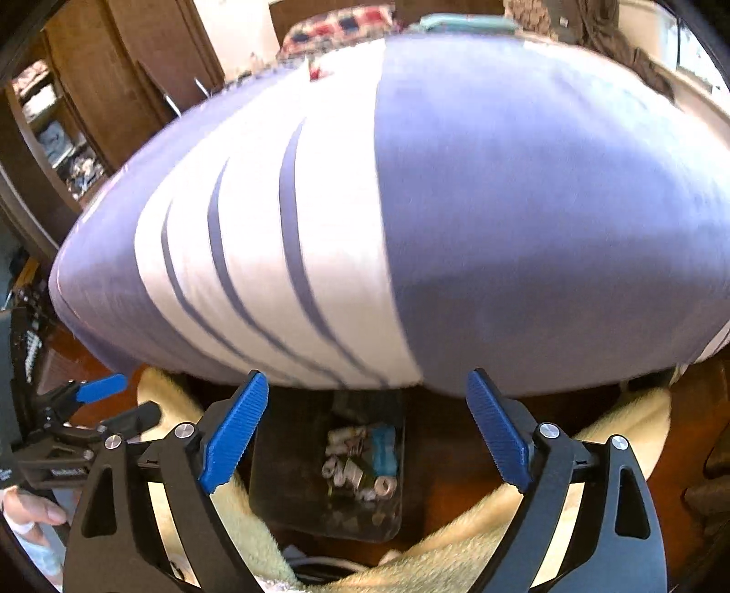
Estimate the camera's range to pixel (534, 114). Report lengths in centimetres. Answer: ~12.4 cm.
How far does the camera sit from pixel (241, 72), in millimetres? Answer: ~1404 mm.
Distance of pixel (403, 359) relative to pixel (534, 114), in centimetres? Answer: ~19.1 cm.
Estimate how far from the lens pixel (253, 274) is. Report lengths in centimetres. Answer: ~15.5 cm.
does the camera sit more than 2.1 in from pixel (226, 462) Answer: Yes.
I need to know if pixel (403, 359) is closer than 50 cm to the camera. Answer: Yes.
